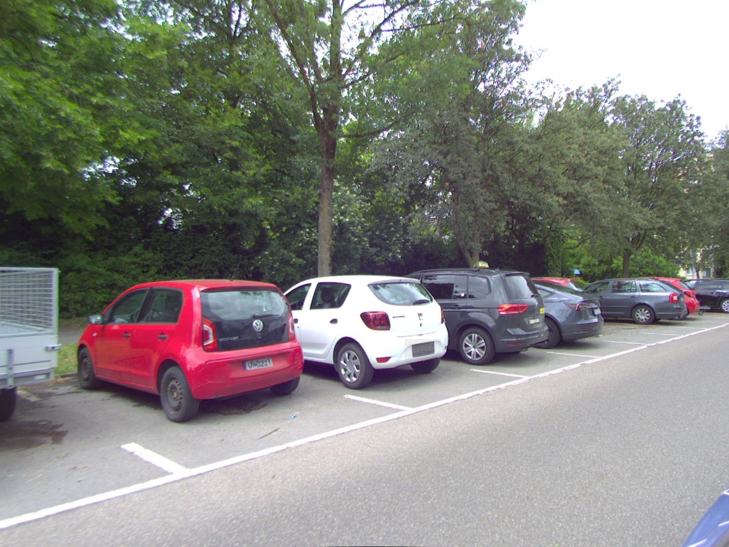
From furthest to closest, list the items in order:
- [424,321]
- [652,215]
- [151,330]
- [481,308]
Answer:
[652,215]
[481,308]
[424,321]
[151,330]

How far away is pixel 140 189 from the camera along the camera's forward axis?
1338 cm

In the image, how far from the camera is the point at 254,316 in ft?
17.2

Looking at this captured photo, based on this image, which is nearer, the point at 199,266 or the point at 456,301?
the point at 456,301

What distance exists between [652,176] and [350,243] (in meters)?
14.1

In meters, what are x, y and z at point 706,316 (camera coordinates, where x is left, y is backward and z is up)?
(-12.68, -16.47, -1.53)

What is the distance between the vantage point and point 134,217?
50.3 feet

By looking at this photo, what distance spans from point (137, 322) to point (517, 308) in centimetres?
566

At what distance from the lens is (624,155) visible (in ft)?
63.1

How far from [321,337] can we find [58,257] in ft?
33.5

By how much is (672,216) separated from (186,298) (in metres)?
21.2

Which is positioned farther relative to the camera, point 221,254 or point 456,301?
point 221,254

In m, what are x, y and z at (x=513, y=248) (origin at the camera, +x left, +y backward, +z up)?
(-8.18, -24.55, 1.30)

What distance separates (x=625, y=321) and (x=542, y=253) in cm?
1270

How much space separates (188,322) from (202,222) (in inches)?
407

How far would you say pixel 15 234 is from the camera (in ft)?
43.8

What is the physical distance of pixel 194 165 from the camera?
14883 mm

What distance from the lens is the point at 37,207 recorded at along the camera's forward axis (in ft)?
37.8

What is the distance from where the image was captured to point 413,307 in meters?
6.32

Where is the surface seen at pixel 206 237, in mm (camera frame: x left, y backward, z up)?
(5204, -15019, 1141)

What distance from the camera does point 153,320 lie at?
17.4ft

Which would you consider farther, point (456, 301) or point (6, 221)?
point (6, 221)

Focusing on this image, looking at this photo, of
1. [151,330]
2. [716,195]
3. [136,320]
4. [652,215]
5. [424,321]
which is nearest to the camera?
[151,330]
